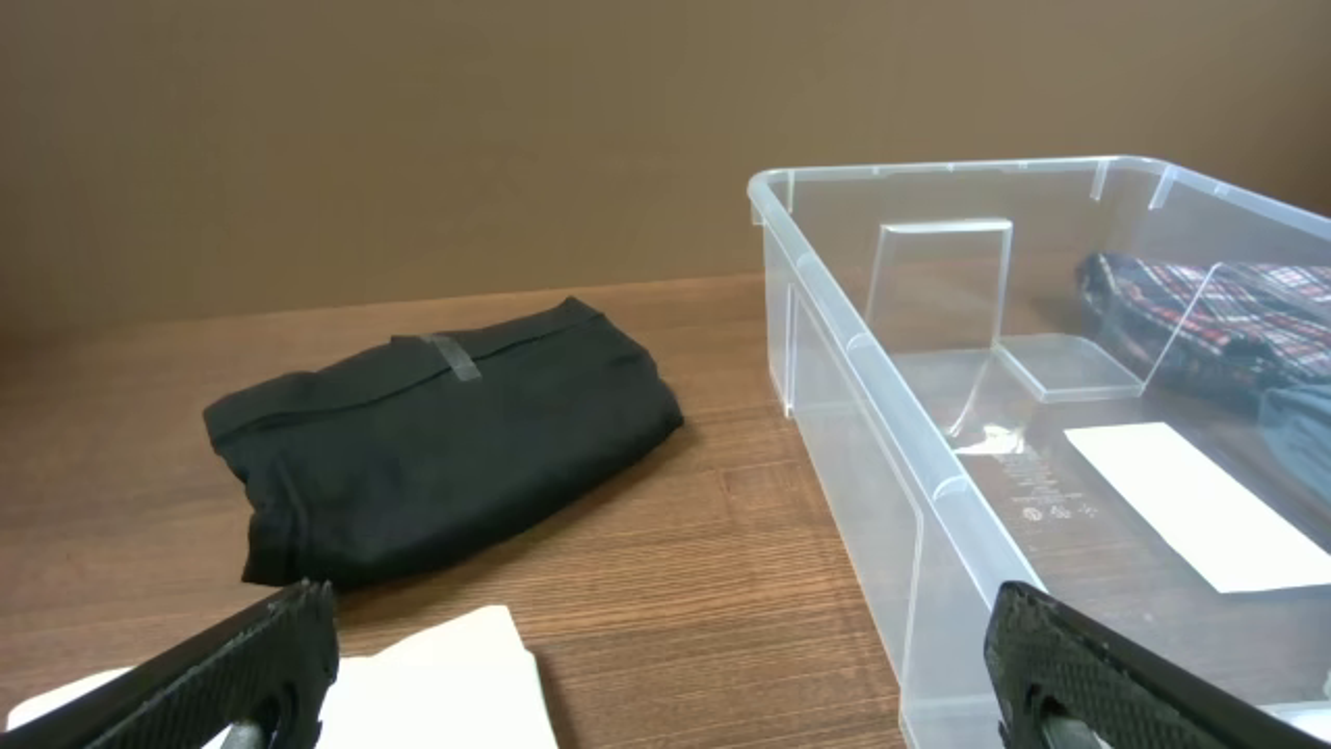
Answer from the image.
the black garment near x=404, y=458 length (meters):
0.224
more distant: the black garment near x=404, y=458 or the container near x=1020, y=300:
container
